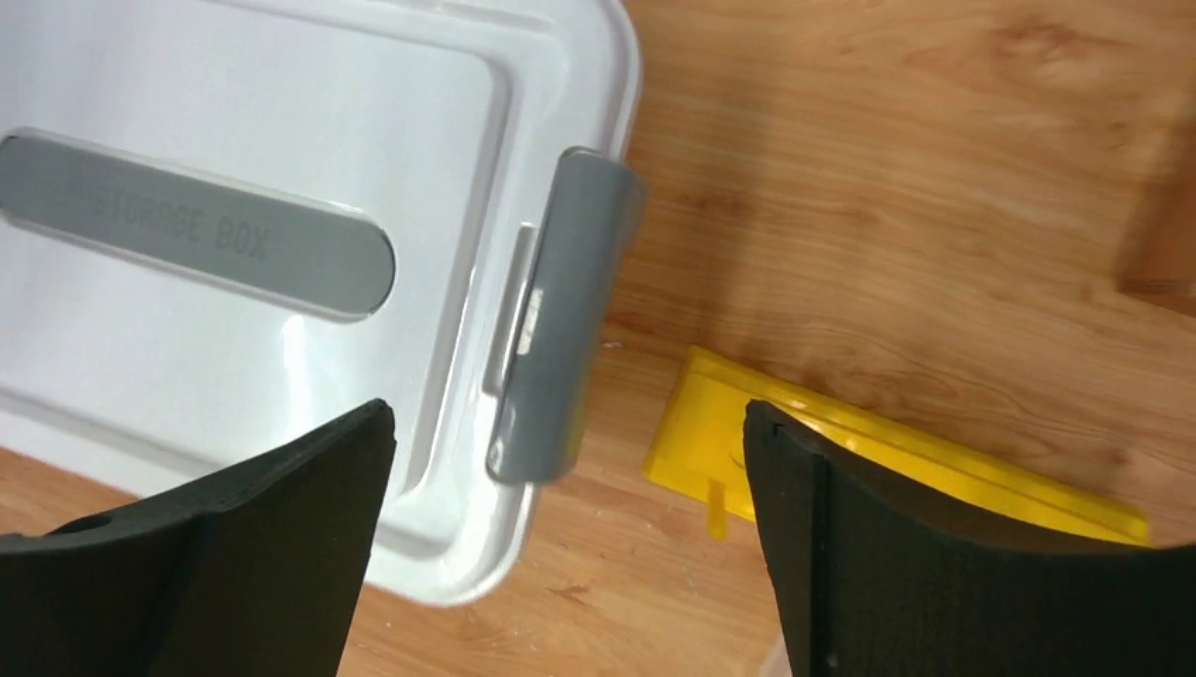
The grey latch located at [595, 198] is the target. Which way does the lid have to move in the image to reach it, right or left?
right
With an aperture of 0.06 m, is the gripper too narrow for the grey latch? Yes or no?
no
